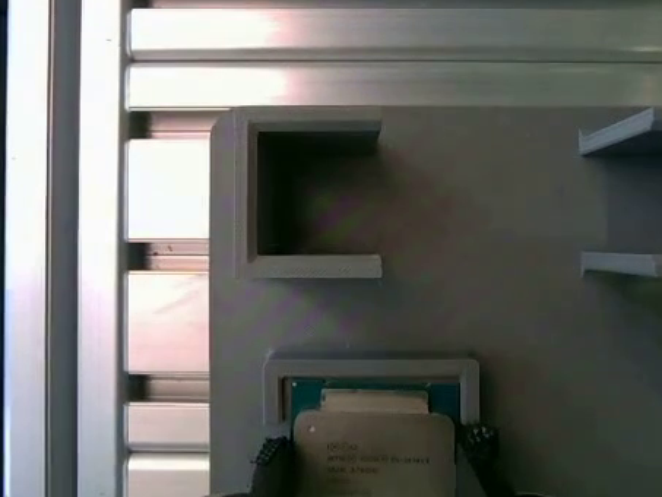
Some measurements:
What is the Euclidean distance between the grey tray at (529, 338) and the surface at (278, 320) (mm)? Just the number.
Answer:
73
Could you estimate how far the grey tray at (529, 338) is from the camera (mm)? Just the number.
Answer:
168
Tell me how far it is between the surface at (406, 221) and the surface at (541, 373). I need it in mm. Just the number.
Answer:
59
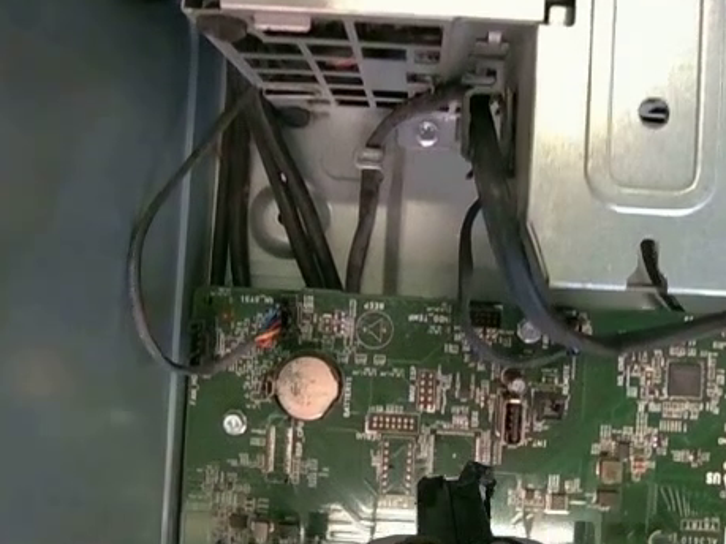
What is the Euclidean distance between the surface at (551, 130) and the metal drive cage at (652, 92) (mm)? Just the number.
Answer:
22
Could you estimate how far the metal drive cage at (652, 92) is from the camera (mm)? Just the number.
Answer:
120
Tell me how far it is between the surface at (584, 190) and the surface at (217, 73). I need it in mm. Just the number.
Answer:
137
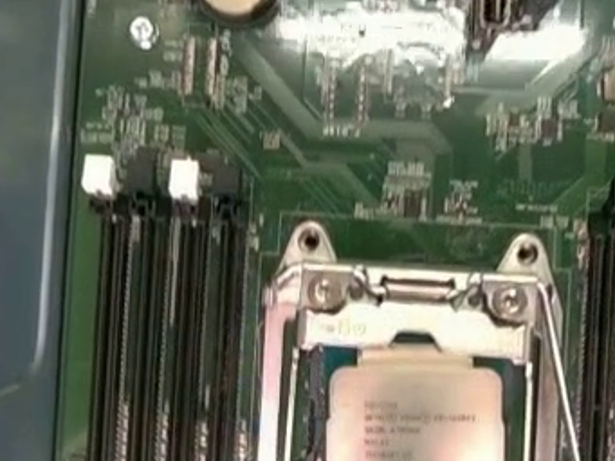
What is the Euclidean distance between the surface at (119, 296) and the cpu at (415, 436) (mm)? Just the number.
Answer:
83
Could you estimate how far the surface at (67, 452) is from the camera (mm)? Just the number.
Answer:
187
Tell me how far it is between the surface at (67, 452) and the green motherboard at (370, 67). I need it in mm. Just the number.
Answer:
128
